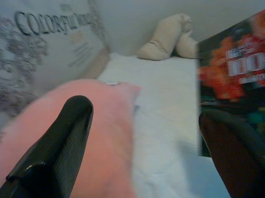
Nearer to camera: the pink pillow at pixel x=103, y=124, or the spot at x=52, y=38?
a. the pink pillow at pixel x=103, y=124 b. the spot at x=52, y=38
a.
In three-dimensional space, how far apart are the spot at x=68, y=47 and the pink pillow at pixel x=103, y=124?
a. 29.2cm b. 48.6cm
b.
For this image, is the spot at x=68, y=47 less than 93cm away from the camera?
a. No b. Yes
b.
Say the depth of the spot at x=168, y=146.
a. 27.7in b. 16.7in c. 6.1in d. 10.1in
b.
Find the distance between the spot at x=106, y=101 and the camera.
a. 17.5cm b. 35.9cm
b.
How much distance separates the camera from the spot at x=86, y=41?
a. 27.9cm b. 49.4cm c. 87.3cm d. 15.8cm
c.
